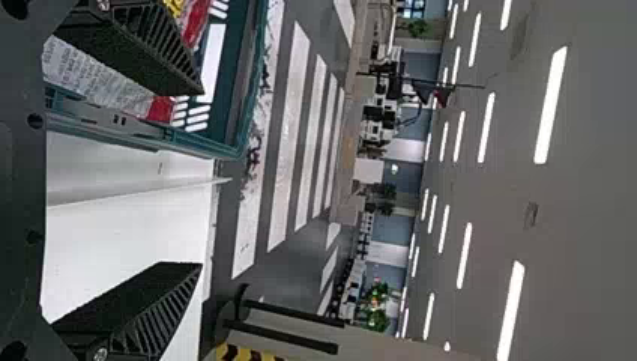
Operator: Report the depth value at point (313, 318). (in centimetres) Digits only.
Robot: 264.4
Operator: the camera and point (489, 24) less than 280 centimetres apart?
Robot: No
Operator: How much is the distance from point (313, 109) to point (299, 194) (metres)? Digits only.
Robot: 1.102
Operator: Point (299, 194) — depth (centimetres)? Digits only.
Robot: 411.5
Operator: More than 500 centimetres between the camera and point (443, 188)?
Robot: Yes
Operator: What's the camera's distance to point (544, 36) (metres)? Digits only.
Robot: 4.038
